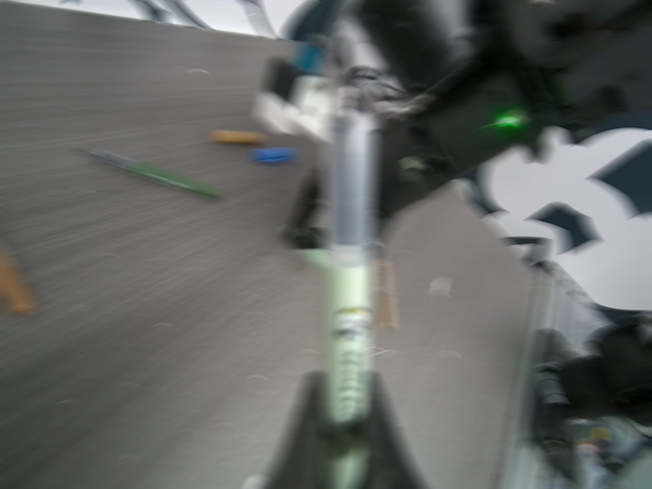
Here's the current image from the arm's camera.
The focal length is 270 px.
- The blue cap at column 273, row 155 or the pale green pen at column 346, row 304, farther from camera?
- The blue cap
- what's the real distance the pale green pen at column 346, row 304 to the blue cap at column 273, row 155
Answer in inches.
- Approximately 13.4 inches
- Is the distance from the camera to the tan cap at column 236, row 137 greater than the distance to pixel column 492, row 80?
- Yes
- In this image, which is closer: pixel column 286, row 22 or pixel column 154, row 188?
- Pixel column 154, row 188
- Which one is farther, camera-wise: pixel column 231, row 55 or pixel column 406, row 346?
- Pixel column 231, row 55
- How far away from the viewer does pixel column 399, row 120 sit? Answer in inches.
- Approximately 7.1 inches
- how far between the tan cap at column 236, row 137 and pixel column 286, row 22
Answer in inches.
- Approximately 16.5 inches
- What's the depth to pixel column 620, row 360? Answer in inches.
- Approximately 11.6 inches
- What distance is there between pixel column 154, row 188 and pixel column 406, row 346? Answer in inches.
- Approximately 12.1 inches
